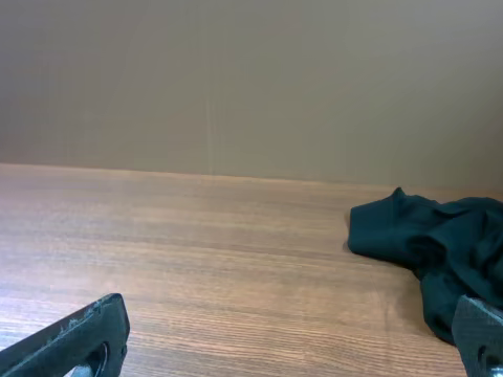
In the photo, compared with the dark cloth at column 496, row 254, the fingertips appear lower.
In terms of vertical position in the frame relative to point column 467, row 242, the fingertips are further down.
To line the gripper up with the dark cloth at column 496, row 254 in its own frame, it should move 0.20 m right and 0.14 m down.
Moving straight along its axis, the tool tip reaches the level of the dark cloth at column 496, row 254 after 0.22 m.
